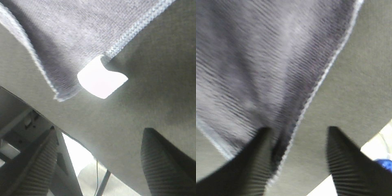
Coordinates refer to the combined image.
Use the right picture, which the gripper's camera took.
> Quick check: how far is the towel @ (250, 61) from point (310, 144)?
114 mm
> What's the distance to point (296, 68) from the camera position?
133 mm
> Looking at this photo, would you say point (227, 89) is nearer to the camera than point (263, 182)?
no
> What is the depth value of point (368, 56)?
142 mm
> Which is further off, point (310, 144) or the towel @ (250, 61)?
point (310, 144)
